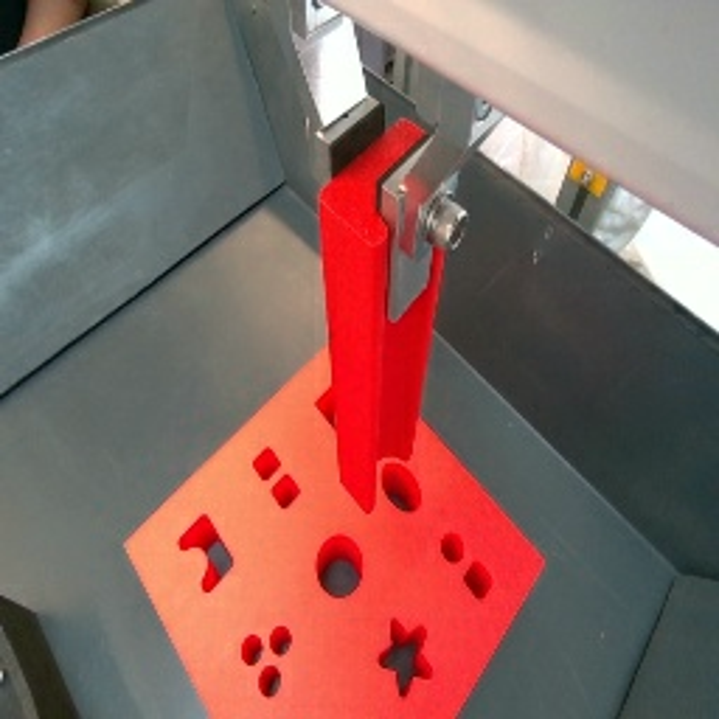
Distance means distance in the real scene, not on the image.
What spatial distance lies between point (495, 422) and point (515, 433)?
2.1cm

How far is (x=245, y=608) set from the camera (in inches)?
12.32

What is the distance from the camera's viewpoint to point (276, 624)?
1.014 feet

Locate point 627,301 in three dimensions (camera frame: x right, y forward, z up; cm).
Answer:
(21.7, 34.1, 3.4)

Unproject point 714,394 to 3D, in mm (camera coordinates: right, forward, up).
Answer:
(266, 318, -19)

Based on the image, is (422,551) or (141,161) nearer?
(422,551)

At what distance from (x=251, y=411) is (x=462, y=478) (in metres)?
0.209

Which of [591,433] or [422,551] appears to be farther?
[591,433]

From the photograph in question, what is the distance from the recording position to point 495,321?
43.2 centimetres

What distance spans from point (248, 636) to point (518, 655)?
0.702 ft

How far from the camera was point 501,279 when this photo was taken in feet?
1.356

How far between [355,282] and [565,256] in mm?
299

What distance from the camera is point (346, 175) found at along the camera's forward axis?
0.127 metres

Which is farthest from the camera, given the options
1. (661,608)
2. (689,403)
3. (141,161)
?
(141,161)

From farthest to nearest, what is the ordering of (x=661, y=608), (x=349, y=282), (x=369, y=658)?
(x=661, y=608) → (x=369, y=658) → (x=349, y=282)

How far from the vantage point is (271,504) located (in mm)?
347

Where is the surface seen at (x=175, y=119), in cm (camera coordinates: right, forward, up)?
(-20.4, 50.4, 20.9)

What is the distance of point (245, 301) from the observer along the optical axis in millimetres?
497

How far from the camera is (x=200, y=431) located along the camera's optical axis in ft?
1.401

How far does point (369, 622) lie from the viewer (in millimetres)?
311

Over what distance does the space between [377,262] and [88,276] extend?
0.449 metres

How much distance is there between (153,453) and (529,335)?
366mm

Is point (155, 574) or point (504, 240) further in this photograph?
point (504, 240)
